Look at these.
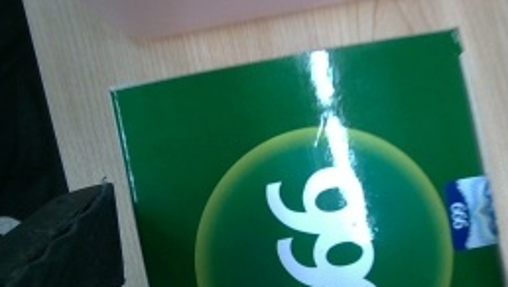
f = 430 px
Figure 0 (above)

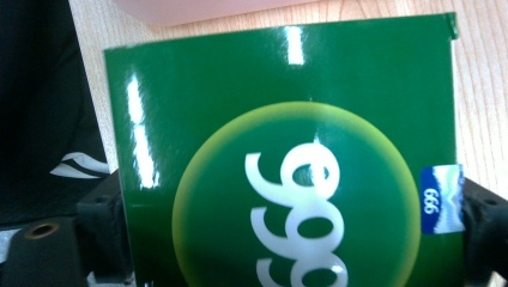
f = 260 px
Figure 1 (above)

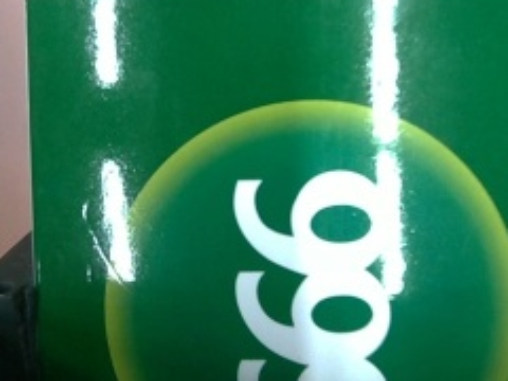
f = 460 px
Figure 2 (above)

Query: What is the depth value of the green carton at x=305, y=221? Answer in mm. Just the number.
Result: 63
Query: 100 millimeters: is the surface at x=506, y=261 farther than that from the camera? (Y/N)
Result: N
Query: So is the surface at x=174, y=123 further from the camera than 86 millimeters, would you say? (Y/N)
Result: N
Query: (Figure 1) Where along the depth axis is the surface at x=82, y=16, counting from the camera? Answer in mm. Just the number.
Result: 131
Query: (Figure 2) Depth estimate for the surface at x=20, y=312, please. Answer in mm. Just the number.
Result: 65
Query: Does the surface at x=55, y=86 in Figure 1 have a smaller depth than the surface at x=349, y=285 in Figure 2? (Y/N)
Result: N
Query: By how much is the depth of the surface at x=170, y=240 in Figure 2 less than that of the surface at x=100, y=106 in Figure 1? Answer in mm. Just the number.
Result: 70
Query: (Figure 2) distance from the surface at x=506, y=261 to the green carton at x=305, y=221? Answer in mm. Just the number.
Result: 29
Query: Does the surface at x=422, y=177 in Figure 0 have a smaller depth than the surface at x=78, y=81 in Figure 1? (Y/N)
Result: Y
